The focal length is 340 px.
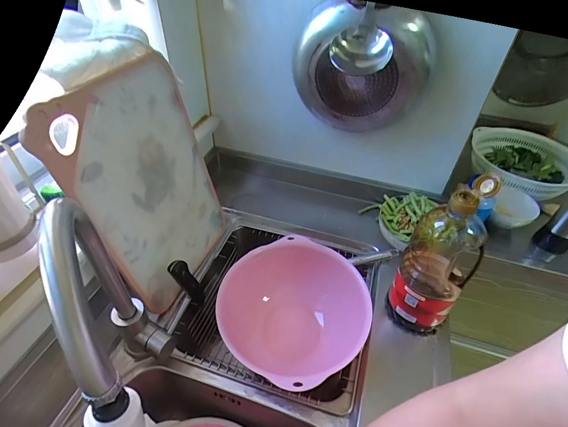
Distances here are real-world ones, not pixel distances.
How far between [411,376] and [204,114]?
71.3 centimetres

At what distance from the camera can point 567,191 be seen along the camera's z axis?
73.0 cm

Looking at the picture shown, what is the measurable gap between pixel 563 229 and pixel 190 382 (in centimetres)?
74.7

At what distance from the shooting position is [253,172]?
84.6 centimetres

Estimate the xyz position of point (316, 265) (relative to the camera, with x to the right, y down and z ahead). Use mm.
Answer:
(60, 95, 613)

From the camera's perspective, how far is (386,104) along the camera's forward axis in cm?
59.0

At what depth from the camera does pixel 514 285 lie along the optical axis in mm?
757

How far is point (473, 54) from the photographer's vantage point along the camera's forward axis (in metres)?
0.498

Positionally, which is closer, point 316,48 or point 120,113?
point 120,113

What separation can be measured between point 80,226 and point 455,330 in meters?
0.915

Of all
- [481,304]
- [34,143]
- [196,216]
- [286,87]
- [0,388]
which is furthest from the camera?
[481,304]

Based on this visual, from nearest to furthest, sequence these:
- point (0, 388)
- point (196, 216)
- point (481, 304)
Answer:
point (0, 388), point (196, 216), point (481, 304)

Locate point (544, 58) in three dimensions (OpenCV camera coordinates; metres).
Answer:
(0.620, -0.369, 0.799)

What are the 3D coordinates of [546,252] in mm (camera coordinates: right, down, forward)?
(553, 83, 708)

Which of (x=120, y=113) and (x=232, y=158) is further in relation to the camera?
(x=232, y=158)

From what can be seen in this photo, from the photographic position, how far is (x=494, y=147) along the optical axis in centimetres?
86.6

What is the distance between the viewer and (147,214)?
0.528m

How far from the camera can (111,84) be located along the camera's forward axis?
445 millimetres

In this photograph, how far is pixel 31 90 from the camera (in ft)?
1.364

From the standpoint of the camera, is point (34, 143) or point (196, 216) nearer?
point (34, 143)

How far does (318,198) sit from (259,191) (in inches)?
5.95

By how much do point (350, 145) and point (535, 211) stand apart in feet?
1.397

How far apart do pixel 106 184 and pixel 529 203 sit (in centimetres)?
81.2
